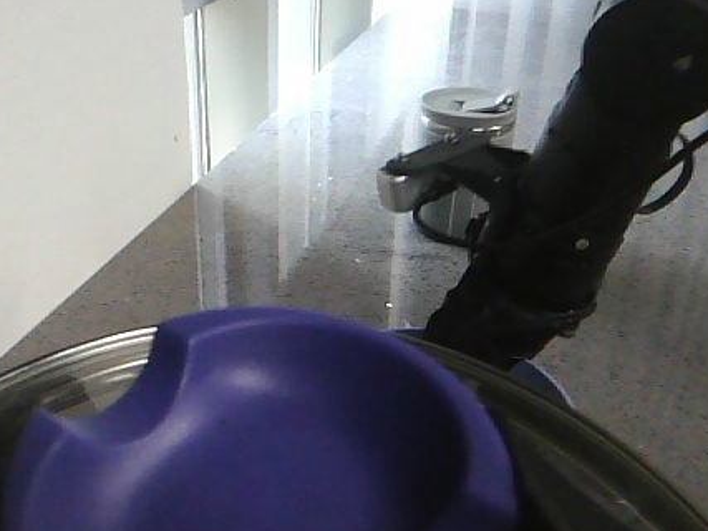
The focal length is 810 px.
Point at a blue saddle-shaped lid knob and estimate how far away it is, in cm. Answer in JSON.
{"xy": [294, 490], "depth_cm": 9.1}
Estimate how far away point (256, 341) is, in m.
0.102
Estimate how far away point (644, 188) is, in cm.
39.5
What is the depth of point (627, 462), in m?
0.180
